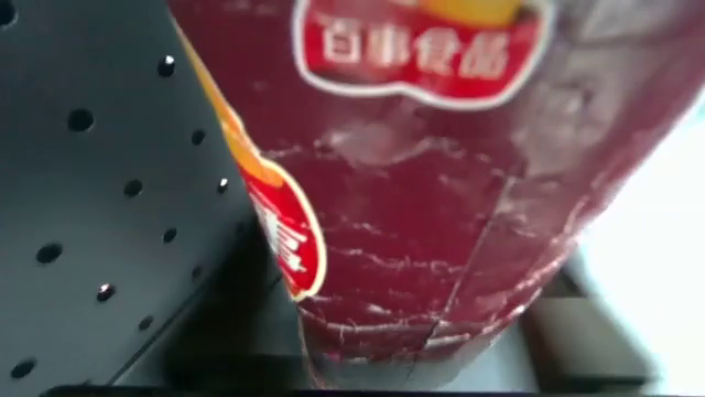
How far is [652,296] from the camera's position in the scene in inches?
8.03

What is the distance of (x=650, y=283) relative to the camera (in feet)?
0.685

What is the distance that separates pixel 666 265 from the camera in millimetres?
216

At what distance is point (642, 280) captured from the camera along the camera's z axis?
21.0 cm

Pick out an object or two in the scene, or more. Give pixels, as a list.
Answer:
- held can (442, 175)
- pegboard (76, 165)

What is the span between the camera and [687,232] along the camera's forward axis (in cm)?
23.2
